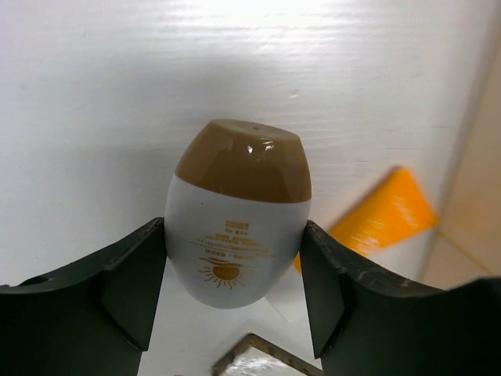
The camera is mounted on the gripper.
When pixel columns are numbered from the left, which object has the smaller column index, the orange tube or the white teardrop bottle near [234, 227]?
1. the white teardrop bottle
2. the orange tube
1
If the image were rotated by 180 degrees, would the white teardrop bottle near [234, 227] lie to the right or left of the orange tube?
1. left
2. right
2
